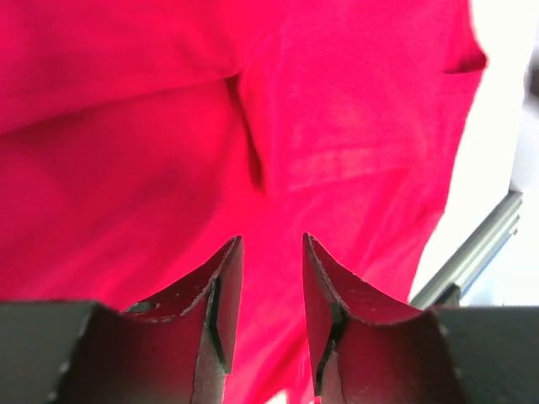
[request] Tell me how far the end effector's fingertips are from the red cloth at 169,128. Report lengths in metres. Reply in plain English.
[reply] The Euclidean distance from the gripper fingertips to the red cloth at 169,128 is 0.066 m.
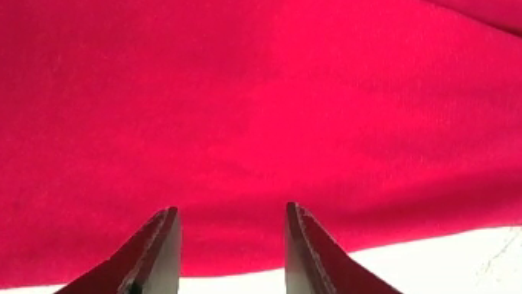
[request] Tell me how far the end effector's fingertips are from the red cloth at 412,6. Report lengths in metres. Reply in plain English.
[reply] The Euclidean distance from the gripper fingertips to the red cloth at 412,6 is 0.133 m.
